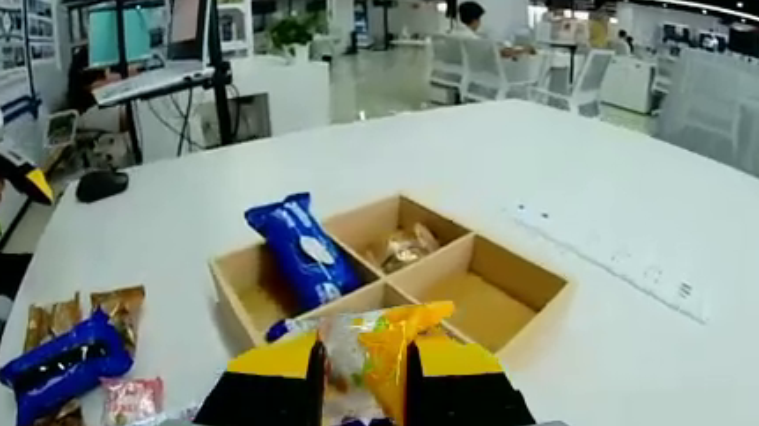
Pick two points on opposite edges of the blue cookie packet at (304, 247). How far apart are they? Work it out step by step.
Real span ≈ 4.4 cm
Edges: (277, 264), (327, 234)
Span in the image = √((327 − 277)² + (264 − 234)²) = 58 px
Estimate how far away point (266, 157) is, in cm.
62.5
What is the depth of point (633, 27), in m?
4.245
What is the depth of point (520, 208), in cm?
42.9
